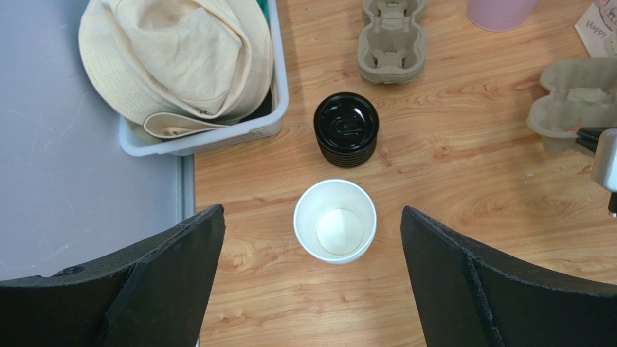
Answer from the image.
Estimate how far from the lens the spot at 128,16 is. Measure in inches. approximately 13.7 in
Report the point-to-point distance between the spot at 140,16 and the spot at 128,16. Measure in inches. approximately 0.5 in
Of the spot at 574,237 and the spot at 455,84, which sits deeper in the scene? the spot at 455,84
How far do you reckon the spot at 409,32 is from the spot at 425,305 (inches)? approximately 19.6 in
Find the depth of the spot at 281,216. Measure in inches. approximately 19.7 in
I'm wondering how far the spot at 281,216 is from the spot at 574,237. Measure in inches. approximately 16.3 in
Nearer to camera: the spot at 140,16, or the spot at 425,305? the spot at 425,305
